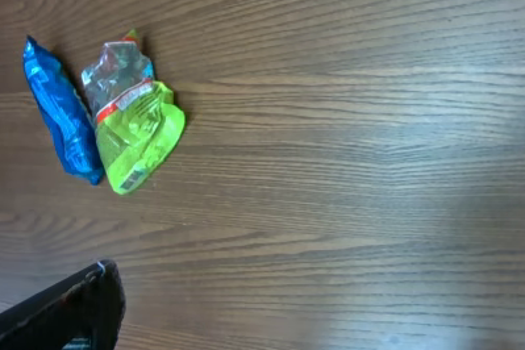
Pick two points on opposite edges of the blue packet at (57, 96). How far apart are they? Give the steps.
Actual size ≈ 18.5 cm
Edges: (34, 40), (92, 183)
Size in pixels = √((92 − 34)² + (183 − 40)²) = 154 px
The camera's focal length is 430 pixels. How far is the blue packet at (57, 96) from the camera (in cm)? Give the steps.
Distance = focal length × actual size ÷ size in pixels = 430 × 18.5 ÷ 154 = 51.7 cm
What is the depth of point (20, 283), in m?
0.564
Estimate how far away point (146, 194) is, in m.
0.500
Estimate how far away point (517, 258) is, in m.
0.372
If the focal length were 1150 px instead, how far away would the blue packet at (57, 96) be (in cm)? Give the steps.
Distance = focal length × actual size ÷ size in pixels = 1150 × 18.5 ÷ 154 = 138.1 cm
